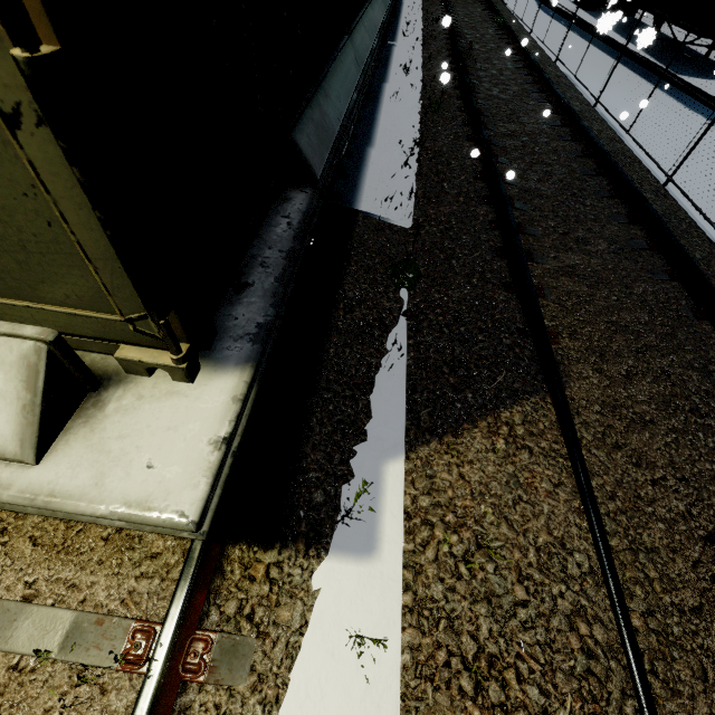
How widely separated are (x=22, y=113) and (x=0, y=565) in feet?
8.77

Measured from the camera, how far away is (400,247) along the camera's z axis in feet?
14.4

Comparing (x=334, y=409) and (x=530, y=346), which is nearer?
(x=334, y=409)

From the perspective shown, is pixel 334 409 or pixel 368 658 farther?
pixel 334 409

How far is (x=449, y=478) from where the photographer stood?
8.43 feet

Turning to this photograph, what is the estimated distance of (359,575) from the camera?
224 centimetres

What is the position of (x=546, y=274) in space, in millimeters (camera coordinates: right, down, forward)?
(2191, -963, 4137)

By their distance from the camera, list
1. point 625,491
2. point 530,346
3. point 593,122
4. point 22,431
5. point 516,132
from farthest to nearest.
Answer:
point 593,122 → point 516,132 → point 530,346 → point 625,491 → point 22,431

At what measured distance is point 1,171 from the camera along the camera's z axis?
0.72 m

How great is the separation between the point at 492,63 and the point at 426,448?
39.5 feet

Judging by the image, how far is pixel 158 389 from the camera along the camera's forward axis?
1.14 meters

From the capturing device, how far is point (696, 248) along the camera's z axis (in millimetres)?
4883

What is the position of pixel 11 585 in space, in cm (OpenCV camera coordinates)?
(-197, 130, 204)

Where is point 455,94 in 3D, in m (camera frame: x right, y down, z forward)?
(2.17, -5.84, 7.93)

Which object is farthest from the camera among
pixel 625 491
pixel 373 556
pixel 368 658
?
pixel 625 491

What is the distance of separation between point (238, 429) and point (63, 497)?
467 millimetres

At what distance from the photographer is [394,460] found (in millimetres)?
2738

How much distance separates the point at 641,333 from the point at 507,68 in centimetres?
994

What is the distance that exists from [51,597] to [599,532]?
3285mm

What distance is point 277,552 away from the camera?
7.36 feet

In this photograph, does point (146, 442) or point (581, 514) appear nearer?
point (146, 442)

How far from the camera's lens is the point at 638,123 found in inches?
330

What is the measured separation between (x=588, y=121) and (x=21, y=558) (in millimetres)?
10949
